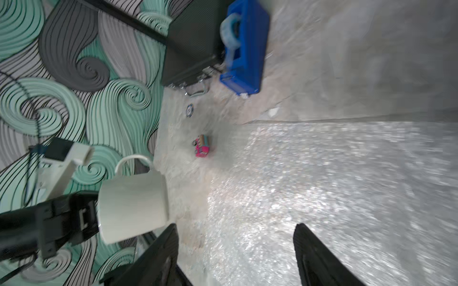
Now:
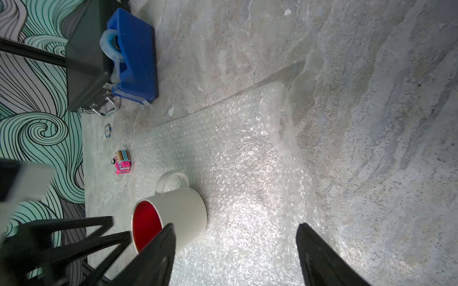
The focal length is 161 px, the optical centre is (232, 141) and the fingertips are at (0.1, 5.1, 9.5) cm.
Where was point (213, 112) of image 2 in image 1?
[345, 130]
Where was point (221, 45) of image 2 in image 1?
[376, 49]
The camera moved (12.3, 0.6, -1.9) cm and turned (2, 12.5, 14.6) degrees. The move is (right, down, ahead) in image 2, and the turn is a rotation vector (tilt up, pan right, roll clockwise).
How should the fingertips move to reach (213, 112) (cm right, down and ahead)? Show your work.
Same point in image 1: (345, 130)
Lens distortion: small
Corrected for the turn = (345, 130) rotated by (-2, -12.5, -14.6) degrees = (294, 116)
Shift in x = 294 - 213 = 81 px
Pixels from centre = 294 - 232 = 62 px
Depth = (focal length × move right - pixels from centre × move ahead) / shift = (161 × 12.3 - 62 × (-1.9)) / 81 = (1980.3 - (-117.8)) / 81 = 2098.1 / 81 = 25.9 cm
Right of the camera ≈ -3.0 cm
Down from the camera ≈ -4.3 cm
From the fingertips = (right, down, depth) - fingertips = (-3.0, -4.3, 25.9) - (0.1, 5.1, 9.5) = (-3.1, -9.4, 16.4) cm
Is that point where the fingertips would close? no
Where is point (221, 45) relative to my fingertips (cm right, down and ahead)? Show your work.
Same point in image 1: (376, 49)
Lens distortion: small
Corrected for the turn = (376, 49) rotated by (-2, -12.5, -14.6) degrees = (299, 44)
Shift in x = 299 - 221 = 78 px
Pixels from centre = 299 - 232 = 67 px
Depth = (focal length × move right - pixels from centre × move ahead) / shift = (161 × 12.3 - 67 × (-1.9)) / 78 = (1980.3 - (-127.3)) / 78 = 2107.6 / 78 = 27.0 cm
Right of the camera ≈ -1.9 cm
Down from the camera ≈ -15.1 cm
From the fingertips = (right, down, depth) - fingertips = (-1.9, -15.1, 27.0) - (0.1, 5.1, 9.5) = (-2.0, -20.2, 17.5) cm
Is that point where the fingertips would close? no
